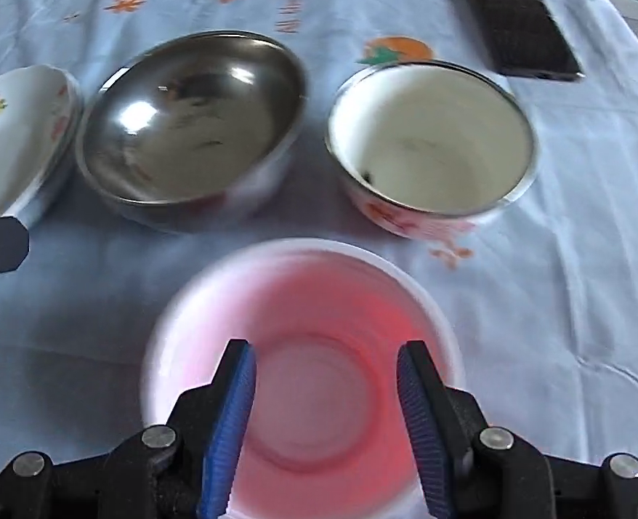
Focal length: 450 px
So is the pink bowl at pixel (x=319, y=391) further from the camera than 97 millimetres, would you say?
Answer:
yes
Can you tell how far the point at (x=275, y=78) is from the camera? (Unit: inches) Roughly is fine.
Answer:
roughly 9 inches
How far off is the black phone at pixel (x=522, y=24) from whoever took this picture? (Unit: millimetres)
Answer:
roughly 311 millimetres
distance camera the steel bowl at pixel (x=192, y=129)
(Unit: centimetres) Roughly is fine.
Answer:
roughly 25 centimetres
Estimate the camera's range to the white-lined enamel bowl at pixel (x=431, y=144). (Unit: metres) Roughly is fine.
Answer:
roughly 0.26 metres
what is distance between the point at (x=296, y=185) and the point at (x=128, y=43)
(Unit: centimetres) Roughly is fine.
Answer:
roughly 24 centimetres
